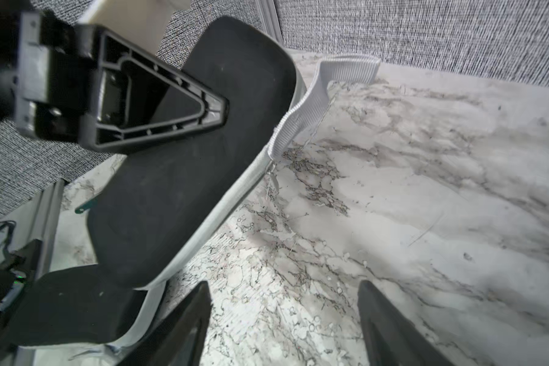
Only counting the approach direction, the grey zip tape is forward of the fingertip plane by 60 mm.
The arm's lateral step to align the jaws with the grey zip tape is 16 mm right.
In the gripper frame, the vertical correction needed to align with the grey zip tape is 68 mm up.
